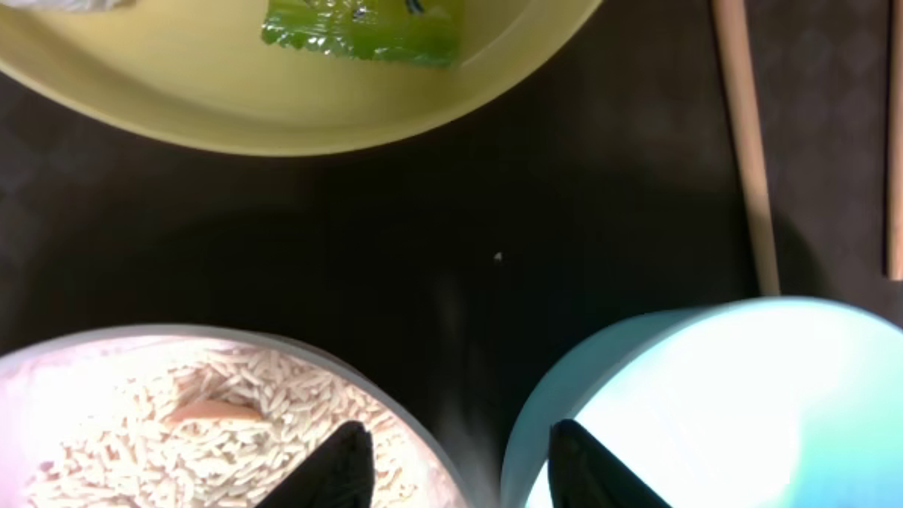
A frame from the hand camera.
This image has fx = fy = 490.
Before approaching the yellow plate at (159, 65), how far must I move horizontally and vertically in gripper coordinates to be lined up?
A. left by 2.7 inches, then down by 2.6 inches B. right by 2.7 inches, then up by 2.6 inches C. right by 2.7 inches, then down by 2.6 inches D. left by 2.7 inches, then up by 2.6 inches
D.
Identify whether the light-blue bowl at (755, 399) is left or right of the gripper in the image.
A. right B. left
A.
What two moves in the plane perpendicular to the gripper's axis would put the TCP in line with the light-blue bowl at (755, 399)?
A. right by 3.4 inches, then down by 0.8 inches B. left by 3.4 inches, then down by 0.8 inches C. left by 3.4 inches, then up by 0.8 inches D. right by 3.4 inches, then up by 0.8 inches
A.
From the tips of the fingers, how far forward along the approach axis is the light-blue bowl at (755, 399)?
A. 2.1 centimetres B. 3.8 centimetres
B.
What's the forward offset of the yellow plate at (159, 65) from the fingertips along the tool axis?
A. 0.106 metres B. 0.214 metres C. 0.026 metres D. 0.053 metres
D.
